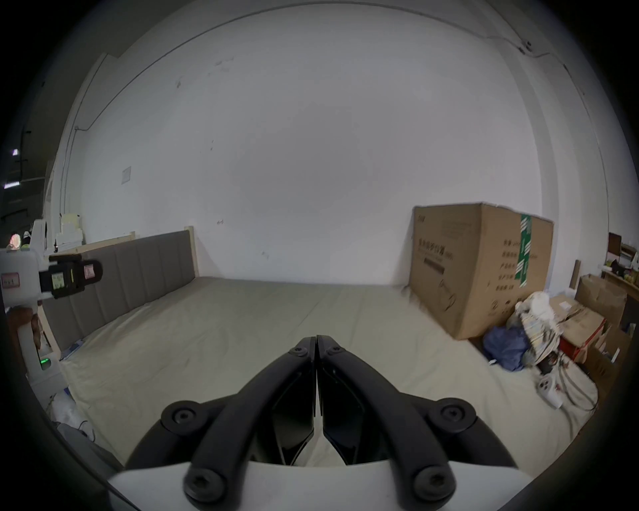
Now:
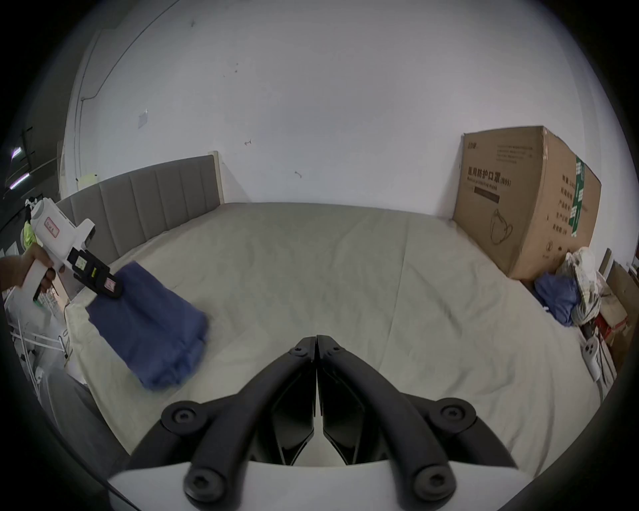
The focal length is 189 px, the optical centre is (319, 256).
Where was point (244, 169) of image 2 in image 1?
[217, 246]
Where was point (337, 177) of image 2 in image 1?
[300, 257]
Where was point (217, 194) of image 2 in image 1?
[192, 268]
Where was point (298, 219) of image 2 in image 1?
[264, 302]
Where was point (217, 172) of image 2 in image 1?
[193, 247]
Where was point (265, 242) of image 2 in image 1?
[236, 328]
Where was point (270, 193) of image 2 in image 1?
[241, 270]
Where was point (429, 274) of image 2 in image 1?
[371, 354]
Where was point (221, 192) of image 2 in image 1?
[196, 265]
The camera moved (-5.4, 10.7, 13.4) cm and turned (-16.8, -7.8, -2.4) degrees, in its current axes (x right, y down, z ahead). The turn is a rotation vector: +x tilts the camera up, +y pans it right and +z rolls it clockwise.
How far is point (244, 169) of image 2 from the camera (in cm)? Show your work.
Same point in image 1: (217, 246)
Lens distortion: too large to triangulate
Depth by eye ≈ 110.4 cm
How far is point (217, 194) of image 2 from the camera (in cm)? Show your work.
Same point in image 1: (192, 268)
Lens distortion: too large to triangulate
Depth by eye ≈ 115.0 cm
